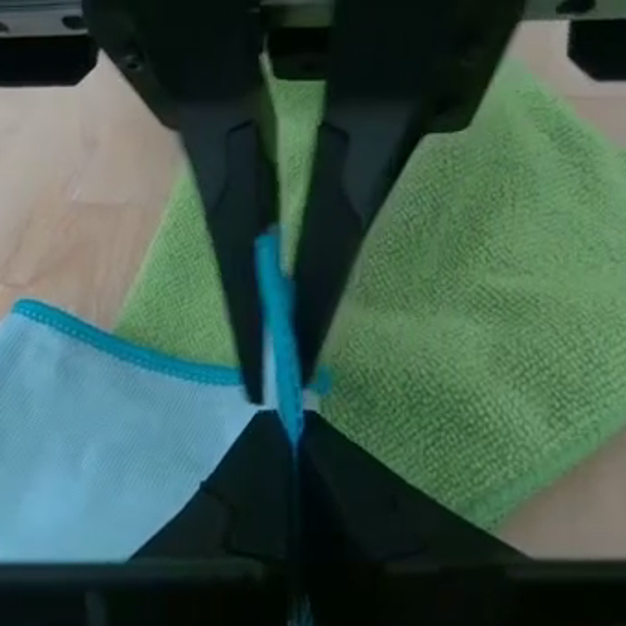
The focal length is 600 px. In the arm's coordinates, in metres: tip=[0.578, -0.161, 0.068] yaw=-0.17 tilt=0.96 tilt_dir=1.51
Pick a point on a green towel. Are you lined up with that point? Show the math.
Green towel: at (543, 276)
Where the gripper would land, going straight down: (307, 538)
Gap right in the image ≈ 0.072 m
Gap up in the image ≈ 0.063 m
Image right, in the arm's axes = (cos(yaw), sin(yaw)) = (cos(-0.17), sin(-0.17)) = (0.986, -0.169)
Image up, in the arm's axes = (-sin(yaw), cos(yaw)) = (0.169, 0.986)
Move = gap right * image right + gap up * image up = 0.072 * (0.986, -0.169) + 0.063 * (0.169, 0.986) = (0.082, 0.050) m
Target = tip + move = (0.578, -0.161) + (0.082, 0.050) = (0.660, -0.111) m
Length of the move = sqrt(0.082^2 + 0.050^2) = 0.096 m
Lined up (within 0.02 m)? 0.096 >= 0.02, so no
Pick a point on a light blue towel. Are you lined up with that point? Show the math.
Light blue towel: at (58, 453)
Where the gripper would land, going straight down: (307, 538)
Gap right in the image ≈ -0.069 m
Gap up in the image ≈ 0.023 m
Image right, in the arm's axes = (cos(yaw), sin(yaw)) = (cos(-0.17), sin(-0.17)) = (0.986, -0.169)
Image up, in the arm's axes = (-sin(yaw), cos(yaw)) = (0.169, 0.986)
Move = gap right * image right + gap up * image up = -0.069 * (0.986, -0.169) + 0.023 * (0.169, 0.986) = (-0.064, 0.034) m
Target = tip + move = (0.578, -0.161) + (-0.064, 0.034) = (0.514, -0.127) m
Length of the move = sqrt((-0.064)^2 + 0.034^2) = 0.072 m
Lined up (within 0.02 m)? 0.072 >= 0.02, so no
